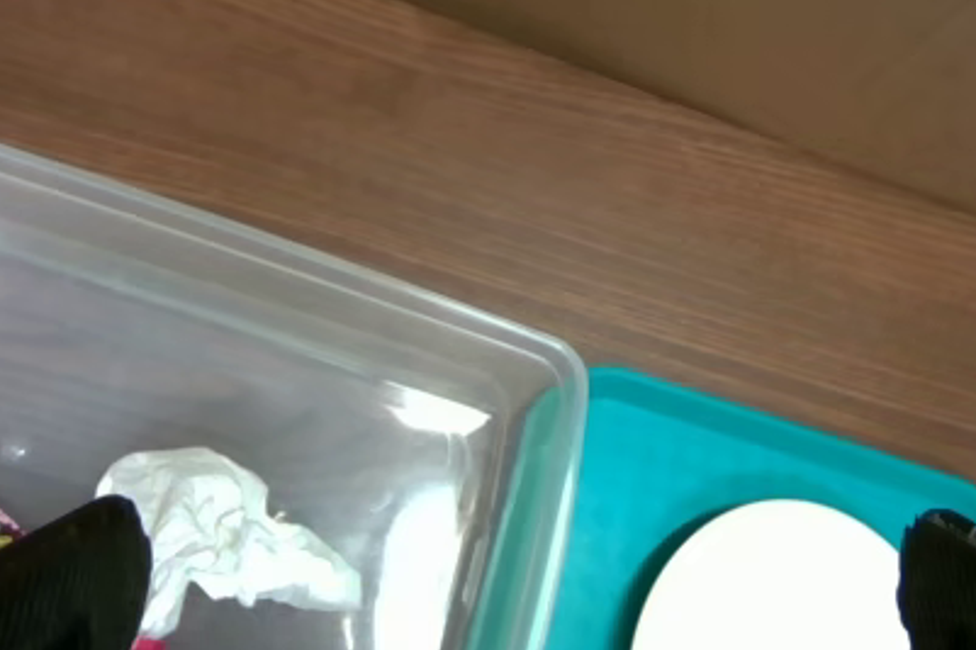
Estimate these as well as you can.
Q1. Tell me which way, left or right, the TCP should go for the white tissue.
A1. left

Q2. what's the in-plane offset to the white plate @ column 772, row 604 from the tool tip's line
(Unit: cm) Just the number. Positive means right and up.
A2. 12.8, -27.0

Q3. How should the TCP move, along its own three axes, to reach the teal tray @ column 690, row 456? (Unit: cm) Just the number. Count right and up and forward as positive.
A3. 8.8, -21.2, 27.0

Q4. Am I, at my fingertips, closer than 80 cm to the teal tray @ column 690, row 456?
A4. Yes

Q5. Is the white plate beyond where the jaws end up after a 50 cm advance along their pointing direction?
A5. No

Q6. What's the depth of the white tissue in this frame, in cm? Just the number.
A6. 31.3

